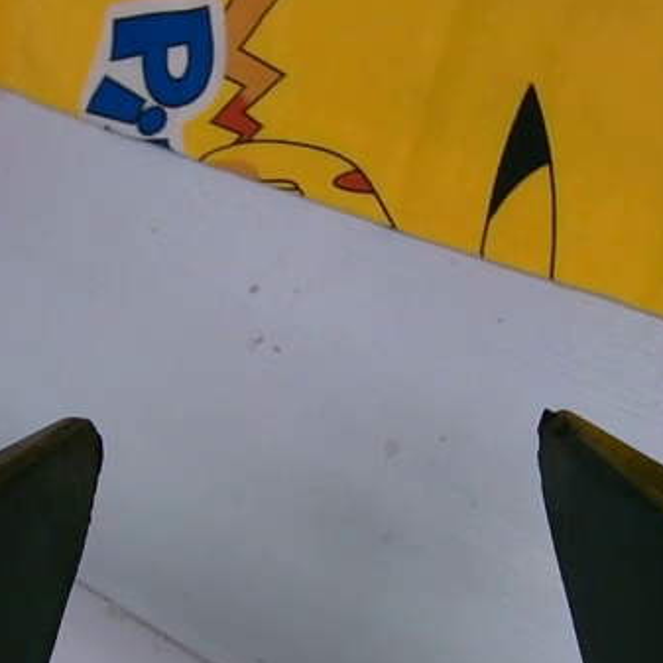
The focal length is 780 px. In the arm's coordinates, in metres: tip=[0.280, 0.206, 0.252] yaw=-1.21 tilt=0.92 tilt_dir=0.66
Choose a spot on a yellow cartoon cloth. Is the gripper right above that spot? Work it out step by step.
Yellow cartoon cloth: pixel (662, 83)
Going straight down, the gripper lands at: (516, 365)
Offset right in the picture ≈ 0.063 m
Offset up in the picture ≈ 0.119 m
Picture right, in the arm's axes = (cos(yaw), sin(yaw)) = (cos(-1.21), sin(-1.21)) = (0.353, -0.936)
Picture up, in the arm's axes = (-sin(yaw), cos(yaw)) = (0.936, 0.353)
Move = offset right × picture right + offset up × picture up = 0.063 × (0.353, -0.936) + 0.119 × (0.936, 0.353) = (0.134, -0.017) m
New position = tip + move = (0.280, 0.206) + (0.134, -0.017) = (0.414, 0.189) m
Distance to move = √(0.134² + (-0.017)²) = 0.135 m
Lined up (within 0.02 m)? 0.135 ≥ 0.02, so no
